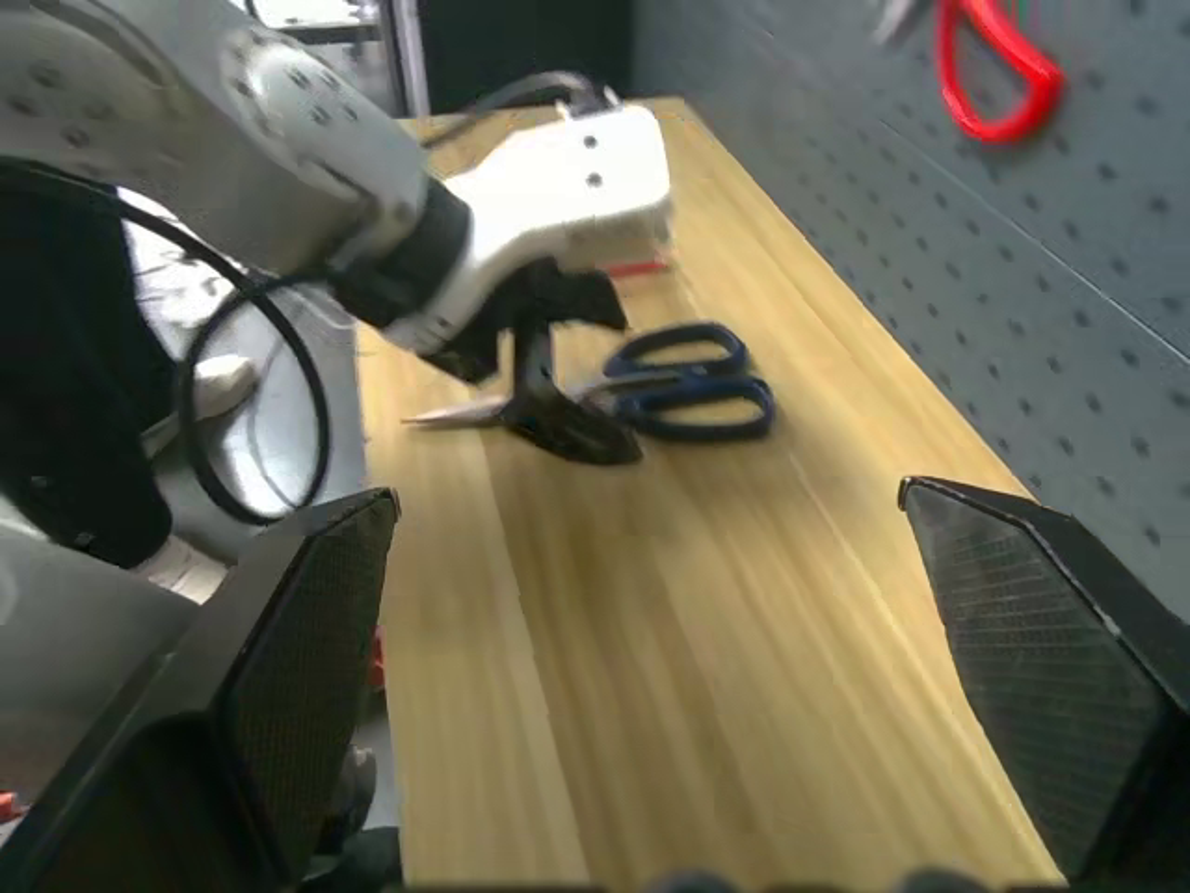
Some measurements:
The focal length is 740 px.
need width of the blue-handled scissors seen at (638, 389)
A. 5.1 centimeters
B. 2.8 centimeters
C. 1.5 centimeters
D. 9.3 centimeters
D. 9.3 centimeters
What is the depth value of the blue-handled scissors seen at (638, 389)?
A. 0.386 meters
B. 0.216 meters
A. 0.386 meters
